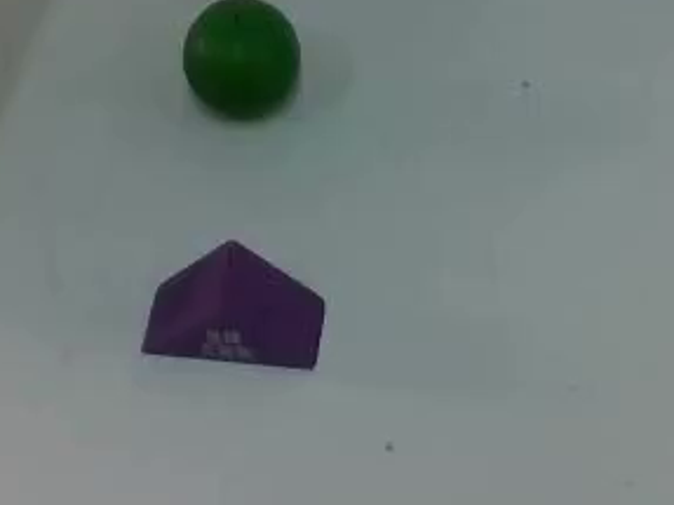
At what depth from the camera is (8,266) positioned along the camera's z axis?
499 millimetres

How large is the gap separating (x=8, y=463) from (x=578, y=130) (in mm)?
237

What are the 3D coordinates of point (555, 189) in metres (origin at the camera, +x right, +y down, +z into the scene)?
(0.078, -0.023, 0.513)

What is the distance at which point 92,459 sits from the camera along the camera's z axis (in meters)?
0.449

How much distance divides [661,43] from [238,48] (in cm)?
16.7

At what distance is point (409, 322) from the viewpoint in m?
0.478

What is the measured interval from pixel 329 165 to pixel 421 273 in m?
0.061

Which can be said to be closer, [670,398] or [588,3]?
[670,398]

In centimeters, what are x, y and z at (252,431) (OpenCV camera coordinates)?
(-2.7, 5.7, 45.3)

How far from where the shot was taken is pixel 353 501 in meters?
0.436

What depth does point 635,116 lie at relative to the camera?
53.5 cm

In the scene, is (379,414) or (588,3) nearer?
(379,414)

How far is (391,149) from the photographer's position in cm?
52.8

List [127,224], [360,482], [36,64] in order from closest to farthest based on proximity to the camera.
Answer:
[360,482]
[127,224]
[36,64]

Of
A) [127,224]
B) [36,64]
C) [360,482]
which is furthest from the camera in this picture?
[36,64]

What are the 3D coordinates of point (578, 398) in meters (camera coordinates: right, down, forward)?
(0.077, 0.046, 0.457)

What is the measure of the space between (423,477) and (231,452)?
0.061 m

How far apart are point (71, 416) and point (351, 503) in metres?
0.095

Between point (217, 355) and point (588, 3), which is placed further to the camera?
point (588, 3)

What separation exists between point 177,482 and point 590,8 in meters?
0.262

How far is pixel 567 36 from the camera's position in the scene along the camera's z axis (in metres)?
0.564

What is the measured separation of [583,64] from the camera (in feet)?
1.814

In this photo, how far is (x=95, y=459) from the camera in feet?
1.472
